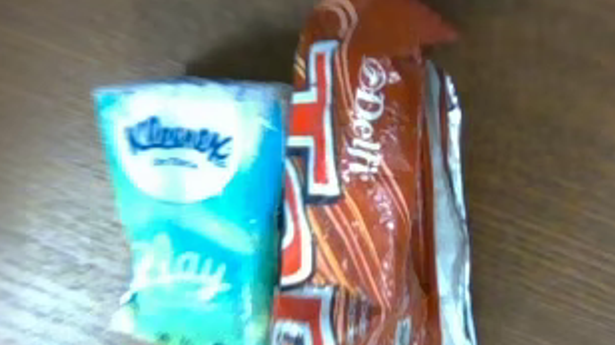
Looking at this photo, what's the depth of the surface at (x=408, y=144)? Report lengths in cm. Close to 13.3 centimetres.
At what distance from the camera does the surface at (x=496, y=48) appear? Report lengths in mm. Depth: 154 millimetres.
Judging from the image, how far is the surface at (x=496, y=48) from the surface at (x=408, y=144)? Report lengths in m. About 0.040 metres apart.
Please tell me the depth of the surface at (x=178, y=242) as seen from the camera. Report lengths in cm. I'd say 16.2 centimetres.
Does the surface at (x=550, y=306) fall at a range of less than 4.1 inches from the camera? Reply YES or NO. NO.
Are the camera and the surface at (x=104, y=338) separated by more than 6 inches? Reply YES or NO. YES.
